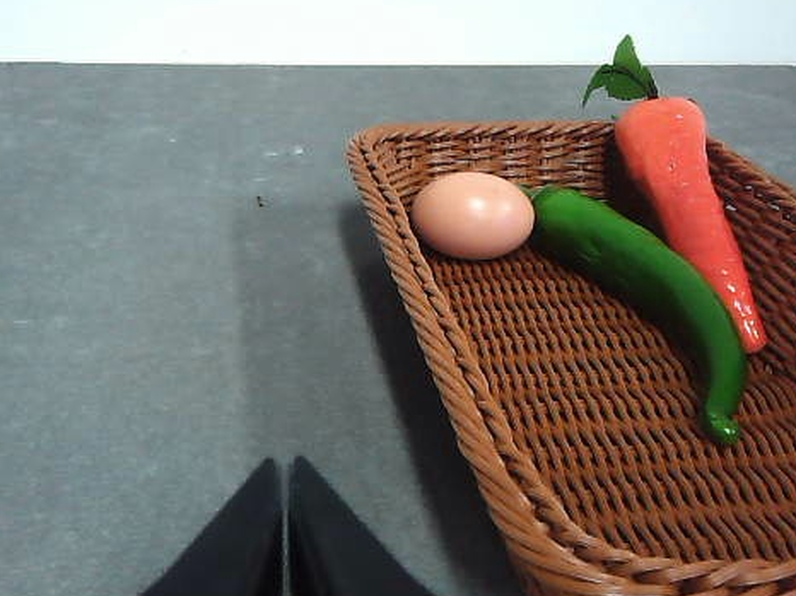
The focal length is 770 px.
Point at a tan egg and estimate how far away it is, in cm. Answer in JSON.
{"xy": [474, 212], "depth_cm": 37.9}
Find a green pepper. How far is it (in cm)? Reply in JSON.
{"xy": [649, 284], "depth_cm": 34.7}
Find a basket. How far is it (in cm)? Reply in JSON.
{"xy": [581, 446], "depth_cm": 28.6}
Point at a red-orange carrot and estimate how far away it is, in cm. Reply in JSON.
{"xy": [685, 205], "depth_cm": 36.6}
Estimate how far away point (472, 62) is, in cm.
73.6
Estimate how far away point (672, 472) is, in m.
0.277
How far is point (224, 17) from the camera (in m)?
0.696
